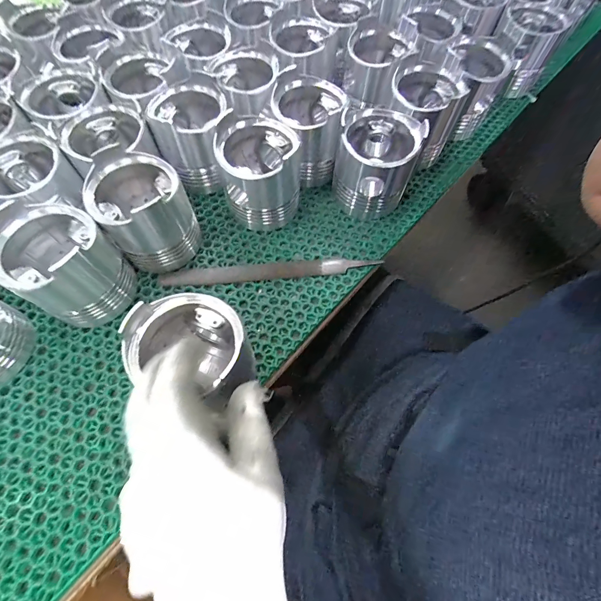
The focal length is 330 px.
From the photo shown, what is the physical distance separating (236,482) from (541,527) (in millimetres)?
140

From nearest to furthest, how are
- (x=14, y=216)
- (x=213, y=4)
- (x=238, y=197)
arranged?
(x=14, y=216) < (x=238, y=197) < (x=213, y=4)

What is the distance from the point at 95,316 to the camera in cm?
33.0

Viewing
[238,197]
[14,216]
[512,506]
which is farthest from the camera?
[238,197]

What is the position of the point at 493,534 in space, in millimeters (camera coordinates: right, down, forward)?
(92, 111, 157)

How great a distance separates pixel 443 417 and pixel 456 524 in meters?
0.081

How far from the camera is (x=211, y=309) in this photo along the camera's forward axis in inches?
10.29

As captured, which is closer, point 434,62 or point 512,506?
point 512,506

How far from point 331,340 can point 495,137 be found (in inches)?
14.50

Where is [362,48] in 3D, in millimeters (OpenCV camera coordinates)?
(81, -332, 436)

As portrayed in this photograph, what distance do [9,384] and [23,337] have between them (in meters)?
0.044

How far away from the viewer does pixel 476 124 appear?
43.6cm

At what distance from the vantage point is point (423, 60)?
387mm

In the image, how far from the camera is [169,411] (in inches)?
6.76

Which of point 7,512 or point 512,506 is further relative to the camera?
point 7,512

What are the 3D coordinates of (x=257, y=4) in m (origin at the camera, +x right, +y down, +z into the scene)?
(-0.057, -0.400, 0.447)

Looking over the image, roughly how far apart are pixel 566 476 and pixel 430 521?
0.259 feet

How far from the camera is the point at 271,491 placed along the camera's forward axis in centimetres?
16.8

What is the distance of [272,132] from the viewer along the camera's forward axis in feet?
1.139

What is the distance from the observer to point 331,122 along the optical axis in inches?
13.74

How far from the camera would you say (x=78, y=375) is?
12.20 inches

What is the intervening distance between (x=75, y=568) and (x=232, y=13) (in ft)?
2.002
